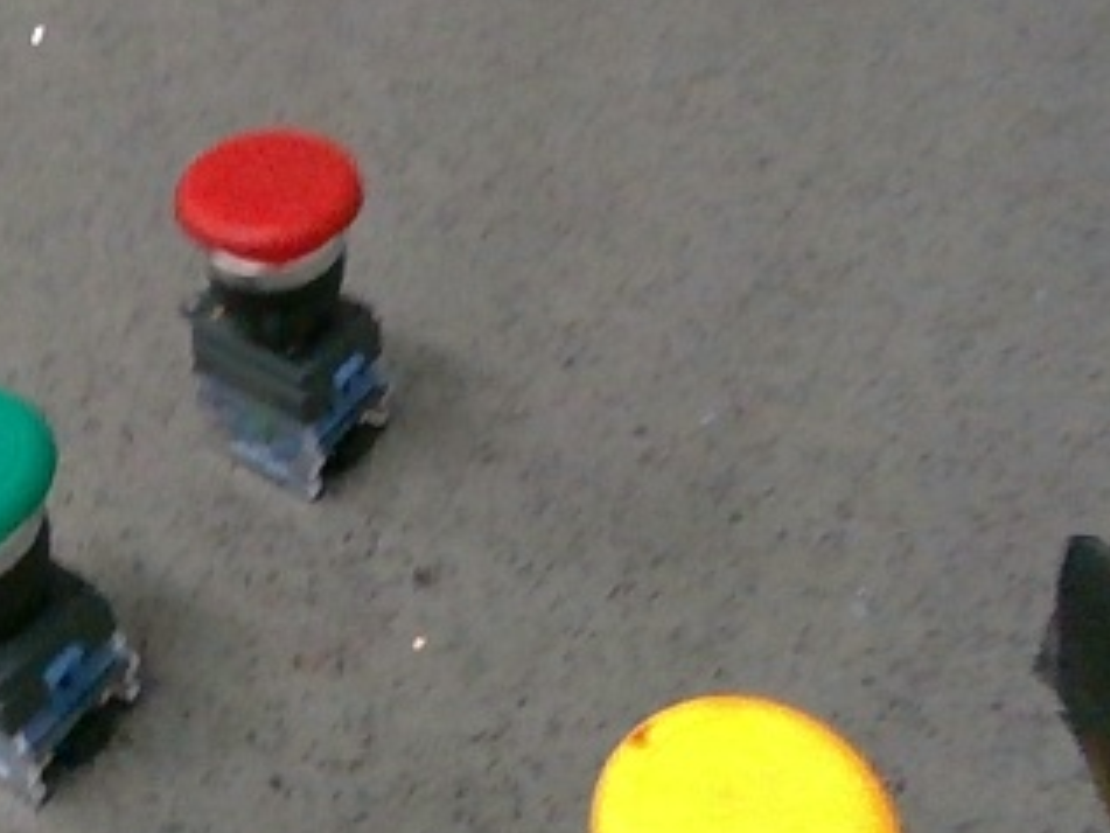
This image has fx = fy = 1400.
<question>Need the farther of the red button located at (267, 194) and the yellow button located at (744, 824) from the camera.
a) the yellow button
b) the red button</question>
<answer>b) the red button</answer>
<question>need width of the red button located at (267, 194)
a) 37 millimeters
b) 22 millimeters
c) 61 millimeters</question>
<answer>a) 37 millimeters</answer>
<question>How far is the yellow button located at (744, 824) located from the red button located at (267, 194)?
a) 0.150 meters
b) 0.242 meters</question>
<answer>a) 0.150 meters</answer>
